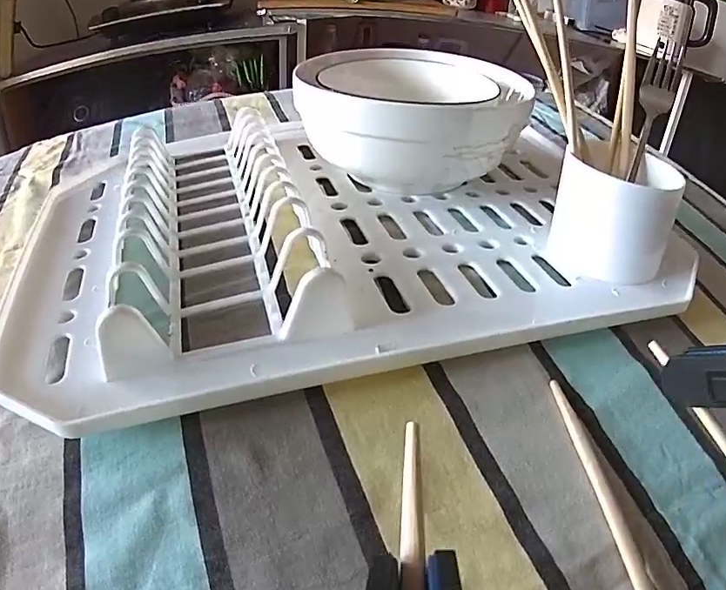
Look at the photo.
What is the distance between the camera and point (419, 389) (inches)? 8.5
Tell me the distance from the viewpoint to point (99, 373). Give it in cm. 20.5
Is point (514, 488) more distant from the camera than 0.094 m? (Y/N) Y
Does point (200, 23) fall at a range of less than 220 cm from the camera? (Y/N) Y
